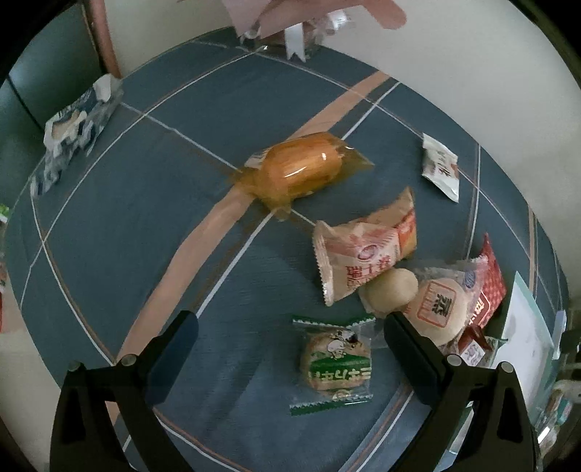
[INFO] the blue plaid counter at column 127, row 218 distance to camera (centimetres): 16.8
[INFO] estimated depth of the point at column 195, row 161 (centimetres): 19.2
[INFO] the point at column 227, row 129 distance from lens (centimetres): 20.9
